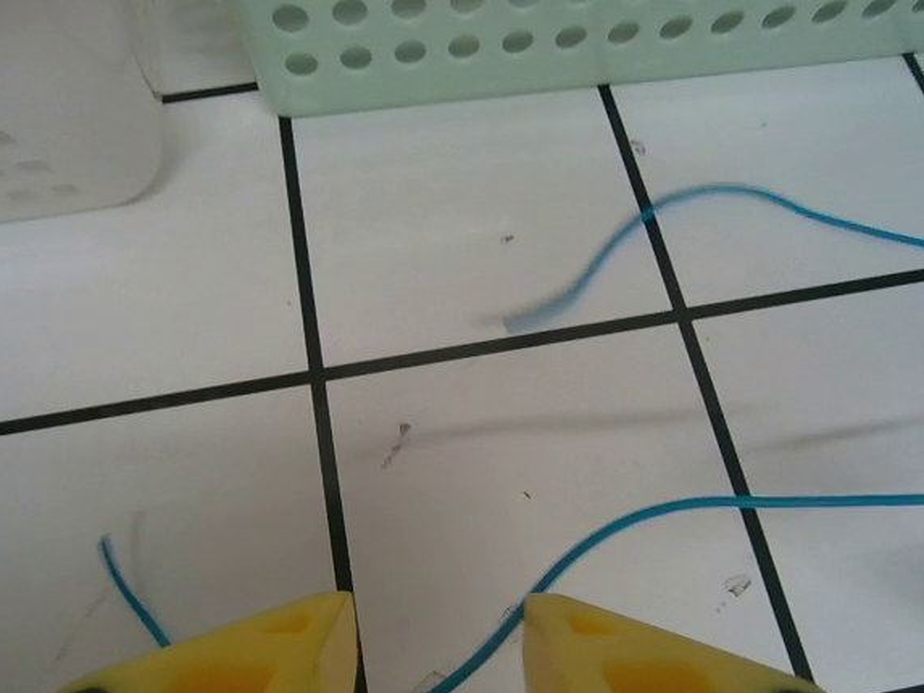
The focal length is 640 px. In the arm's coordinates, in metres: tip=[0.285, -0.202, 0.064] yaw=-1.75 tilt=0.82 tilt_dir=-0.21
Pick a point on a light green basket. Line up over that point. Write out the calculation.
Light green basket: at (324, 55)
Where the gripper would land: (431, 625)
Offset right in the picture ≈ -0.030 m
Offset up in the picture ≈ 0.142 m
Picture right, in the arm's axes = (cos(yaw), sin(yaw)) = (cos(-1.75), sin(-1.75)) = (-0.178, -0.984)
Picture up, in the arm's axes = (-sin(yaw), cos(yaw)) = (0.984, -0.178)
Move = offset right × picture right + offset up × picture up = -0.030 × (-0.178, -0.984) + 0.142 × (0.984, -0.178) = (0.145, 0.004) m
New position = tip + move = (0.285, -0.202) + (0.145, 0.004) = (0.430, -0.198) m
Distance to move = √(0.145² + 0.004²) = 0.145 m
Lined up before moving (within 0.02 m)? 0.145 ≥ 0.02, so no
